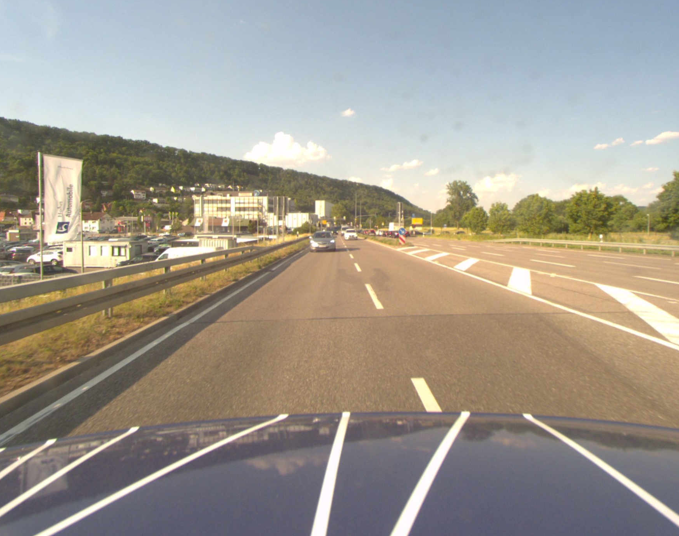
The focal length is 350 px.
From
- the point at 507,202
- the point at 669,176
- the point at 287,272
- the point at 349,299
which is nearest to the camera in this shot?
the point at 349,299

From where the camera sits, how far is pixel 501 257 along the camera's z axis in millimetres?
15064

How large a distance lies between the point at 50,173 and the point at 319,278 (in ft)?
45.8

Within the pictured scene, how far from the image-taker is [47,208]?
52.7ft

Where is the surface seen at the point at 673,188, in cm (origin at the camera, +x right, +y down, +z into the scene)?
(3258, -777, 3315)

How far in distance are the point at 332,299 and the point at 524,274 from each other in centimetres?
565

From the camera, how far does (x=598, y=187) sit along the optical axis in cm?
4729

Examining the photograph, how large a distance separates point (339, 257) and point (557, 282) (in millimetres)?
12461

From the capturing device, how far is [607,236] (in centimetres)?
2635

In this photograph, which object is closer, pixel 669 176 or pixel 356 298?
pixel 356 298

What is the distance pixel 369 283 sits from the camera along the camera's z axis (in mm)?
9161

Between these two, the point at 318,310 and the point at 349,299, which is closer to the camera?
the point at 318,310

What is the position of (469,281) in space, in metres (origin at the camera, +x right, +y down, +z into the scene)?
(3.34, 0.35, 9.07)

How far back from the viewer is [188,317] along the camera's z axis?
22.2ft

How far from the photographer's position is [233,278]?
1125 cm

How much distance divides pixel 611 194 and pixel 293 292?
2160 inches

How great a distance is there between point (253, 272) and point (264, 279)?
83cm

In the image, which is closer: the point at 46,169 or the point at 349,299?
the point at 349,299

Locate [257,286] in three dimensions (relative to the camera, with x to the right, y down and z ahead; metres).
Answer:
(-2.42, 0.52, 10.56)

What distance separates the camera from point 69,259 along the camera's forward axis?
121 feet

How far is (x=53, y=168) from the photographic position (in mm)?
16034

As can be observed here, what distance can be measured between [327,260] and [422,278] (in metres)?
9.07

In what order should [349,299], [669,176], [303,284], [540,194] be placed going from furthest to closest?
[540,194] → [669,176] → [303,284] → [349,299]
